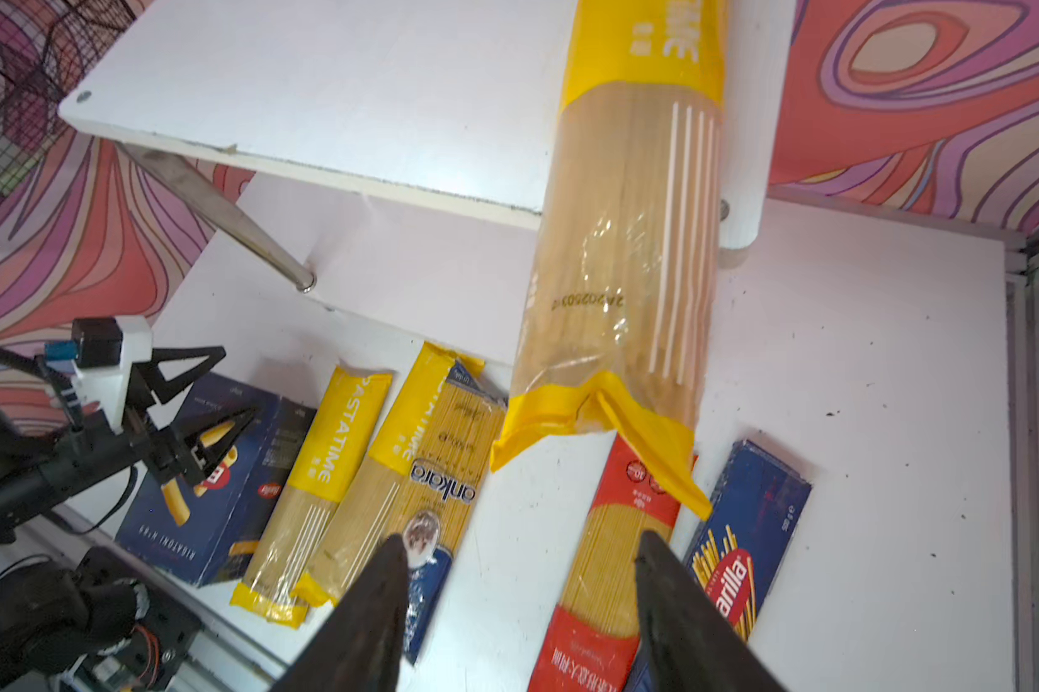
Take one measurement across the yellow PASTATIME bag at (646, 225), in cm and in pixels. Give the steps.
True size ≈ 6.7 cm
Edges: (542, 221), (717, 228)
Size in the image = sqrt((717 - 542)^2 + (228 - 221)^2) = 175 px
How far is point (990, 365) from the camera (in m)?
0.455
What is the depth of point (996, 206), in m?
0.509
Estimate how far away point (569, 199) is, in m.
0.167
